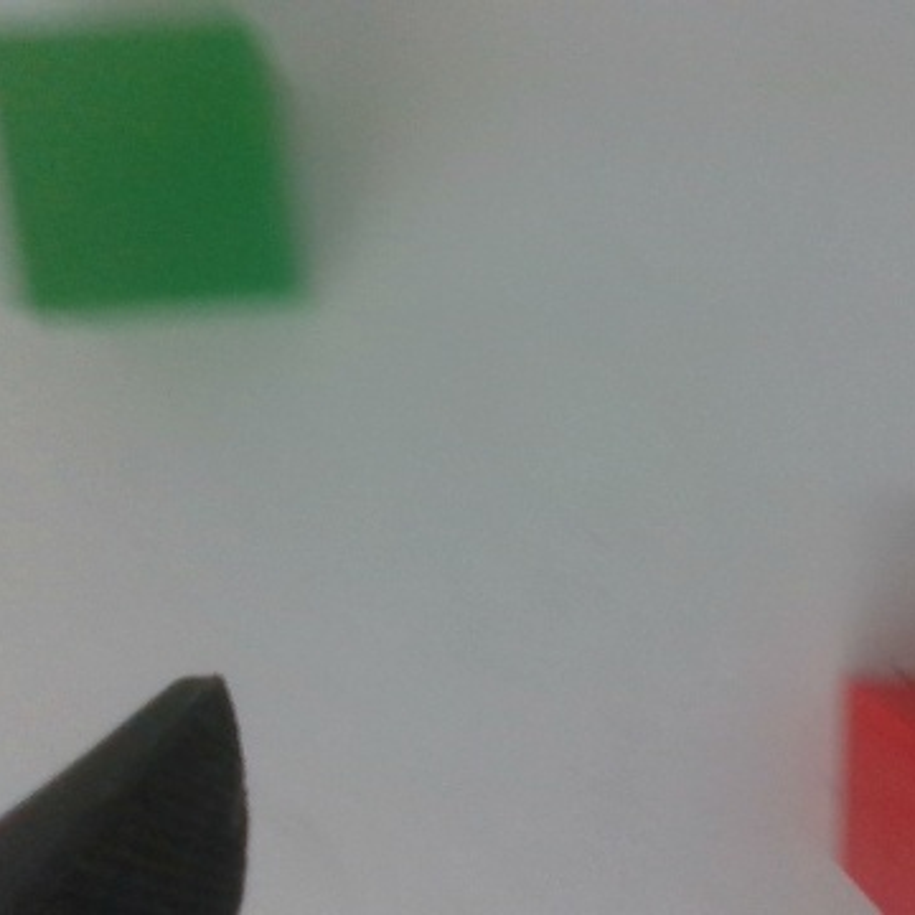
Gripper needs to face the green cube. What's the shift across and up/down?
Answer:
Left by 0.085 meters, up by 0.056 meters.
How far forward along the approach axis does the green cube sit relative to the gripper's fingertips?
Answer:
Around 0.126 meters.
